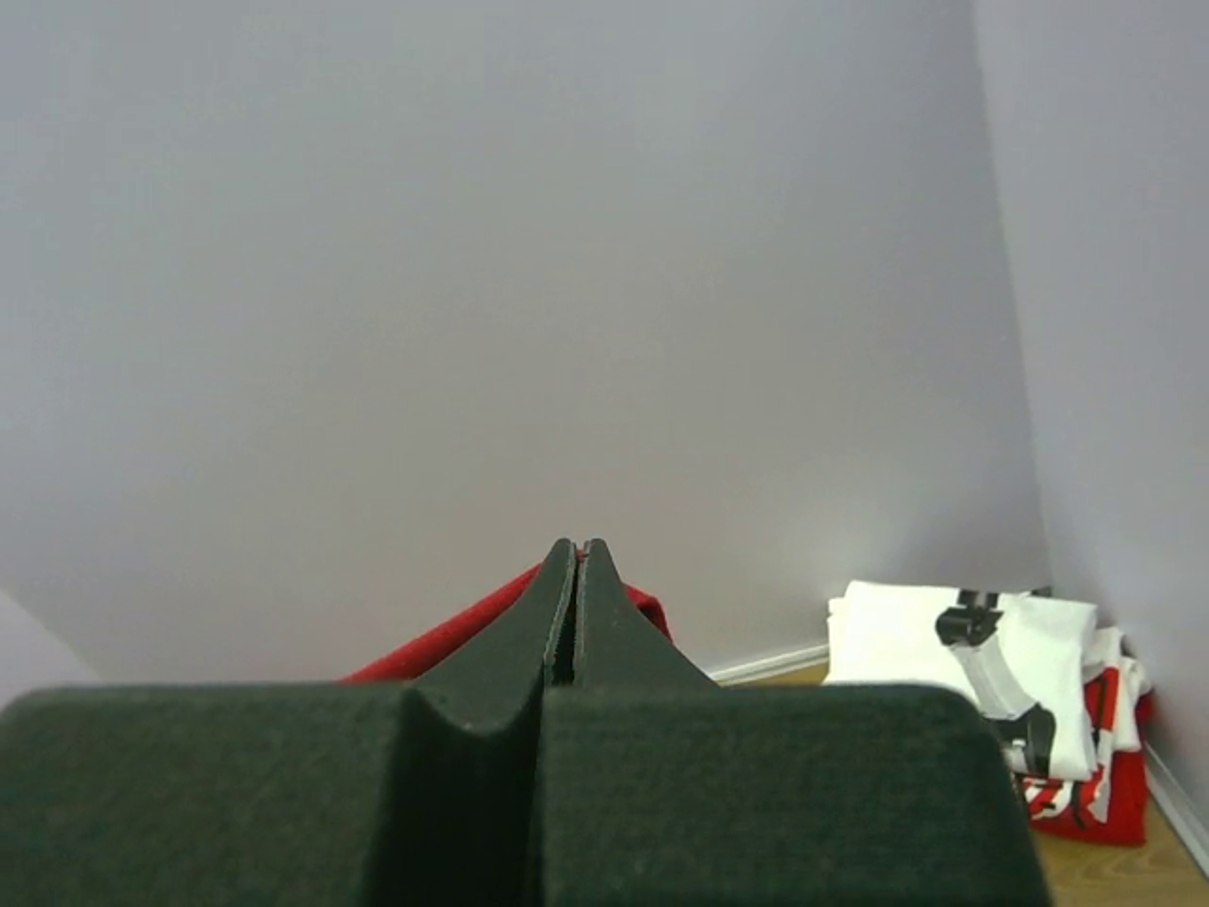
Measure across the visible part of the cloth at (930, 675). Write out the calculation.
Real size ≈ 23.0 cm
Edges: (832, 666), (1080, 691)
Apparent size = √((1080 - 832)² + (691 - 666)²) = 249 px
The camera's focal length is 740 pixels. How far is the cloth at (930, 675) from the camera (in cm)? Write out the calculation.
Depth = focal length × real size / apparent size = 740 × 23.0 / 249 = 68.4 cm
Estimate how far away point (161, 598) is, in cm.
92.1
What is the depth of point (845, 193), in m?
0.652
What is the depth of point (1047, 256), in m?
0.610
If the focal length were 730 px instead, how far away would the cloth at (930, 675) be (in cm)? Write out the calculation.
Depth = focal length × real size / apparent size = 730 × 23.0 / 249 = 67.4 cm
